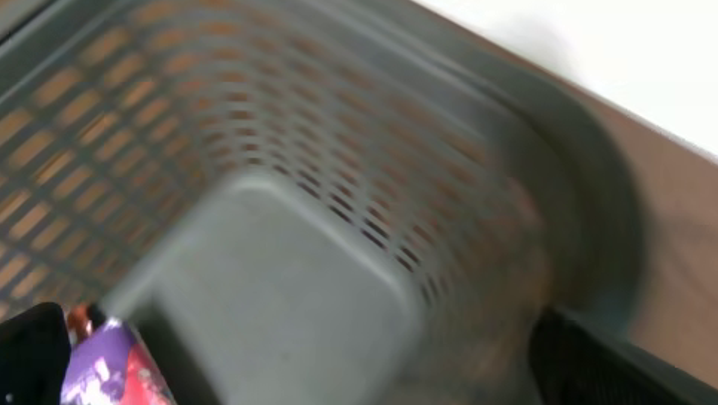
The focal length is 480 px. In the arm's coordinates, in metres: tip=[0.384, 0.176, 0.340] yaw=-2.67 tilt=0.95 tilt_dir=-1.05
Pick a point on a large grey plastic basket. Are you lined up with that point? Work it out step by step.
Large grey plastic basket: at (213, 145)
Going straight down, the gripper lands at: (321, 395)
Offset right in the image ≈ -0.088 m
Offset up in the image ≈ 0.187 m
Image right, in the arm's axes = (cos(yaw), sin(yaw)) = (cos(-2.67), sin(-2.67)) = (-0.891, -0.454)
Image up, in the arm's axes = (-sin(yaw), cos(yaw)) = (0.454, -0.891)
Move = offset right * image right + offset up * image up = -0.088 * (-0.891, -0.454) + 0.187 * (0.454, -0.891) = (0.163, -0.127) m
Target = tip + move = (0.384, 0.176) + (0.163, -0.127) = (0.547, 0.049) m
Distance to move = sqrt(0.163^2 + (-0.127)^2) = 0.207 m
Lined up (within 0.02 m)? 0.207 >= 0.02, so no
